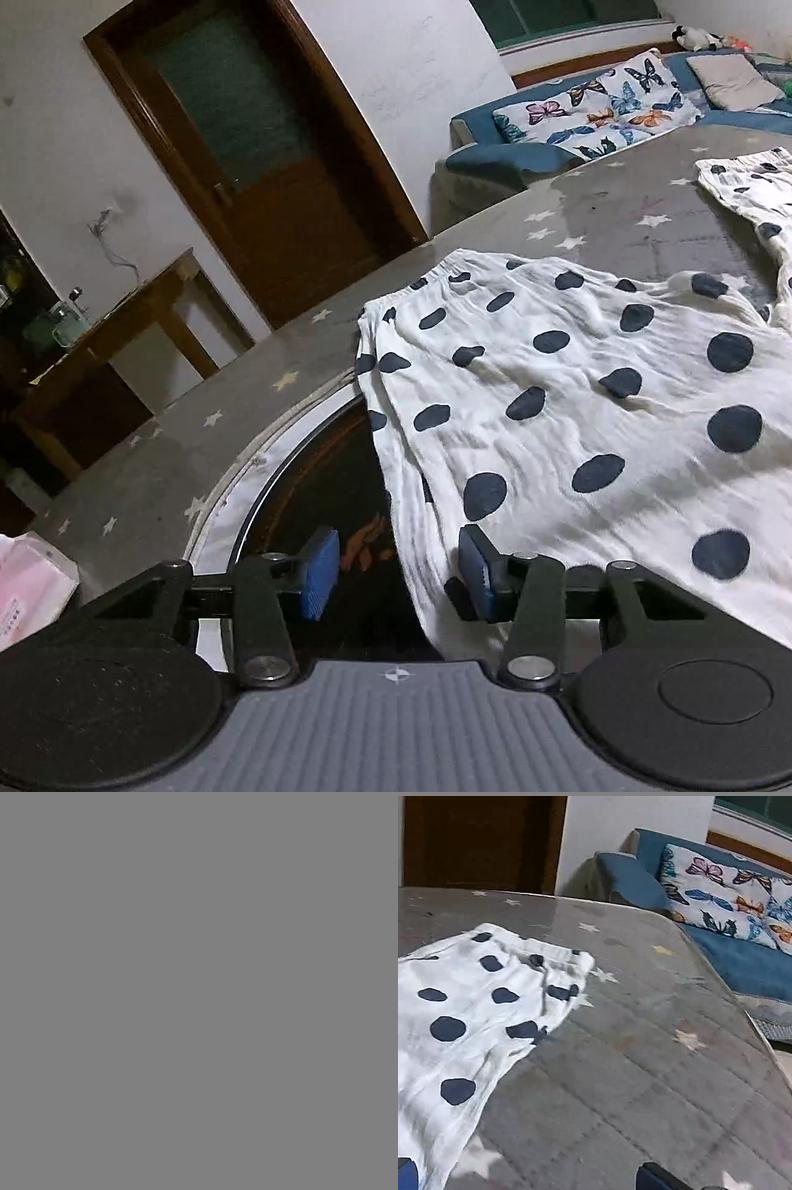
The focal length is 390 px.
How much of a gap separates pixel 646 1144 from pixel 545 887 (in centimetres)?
207.9

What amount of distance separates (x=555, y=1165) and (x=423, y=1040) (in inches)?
4.42

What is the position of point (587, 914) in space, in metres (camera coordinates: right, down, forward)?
(-0.008, -0.100, 0.494)

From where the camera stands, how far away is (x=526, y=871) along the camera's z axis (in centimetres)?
228.8

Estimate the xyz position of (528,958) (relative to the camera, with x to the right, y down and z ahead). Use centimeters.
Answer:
(-5.7, -3.0, 33.4)

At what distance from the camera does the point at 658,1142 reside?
18.9cm

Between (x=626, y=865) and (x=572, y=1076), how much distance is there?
60.90 inches

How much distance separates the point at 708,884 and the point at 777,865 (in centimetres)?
97.4

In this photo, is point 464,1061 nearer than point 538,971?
Yes

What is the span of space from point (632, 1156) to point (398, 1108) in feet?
0.386

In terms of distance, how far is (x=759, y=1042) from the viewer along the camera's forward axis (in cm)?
30.6

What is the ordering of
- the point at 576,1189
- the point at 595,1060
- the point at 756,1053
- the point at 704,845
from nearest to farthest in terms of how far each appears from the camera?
the point at 576,1189
the point at 595,1060
the point at 756,1053
the point at 704,845

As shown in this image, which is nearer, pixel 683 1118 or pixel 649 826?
pixel 683 1118

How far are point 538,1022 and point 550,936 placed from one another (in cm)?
16.6

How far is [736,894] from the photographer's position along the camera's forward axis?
1911mm

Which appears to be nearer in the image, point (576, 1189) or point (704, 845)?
point (576, 1189)

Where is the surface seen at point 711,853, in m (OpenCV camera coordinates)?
(0.633, -0.755, 1.948)

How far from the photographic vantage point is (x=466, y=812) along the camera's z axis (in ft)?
6.828

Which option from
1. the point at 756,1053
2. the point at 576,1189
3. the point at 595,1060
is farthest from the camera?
the point at 756,1053

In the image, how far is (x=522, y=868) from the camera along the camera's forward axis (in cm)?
227.4

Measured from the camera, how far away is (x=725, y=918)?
181.0cm

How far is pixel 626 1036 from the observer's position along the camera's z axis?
268mm

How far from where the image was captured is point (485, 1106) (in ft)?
0.605
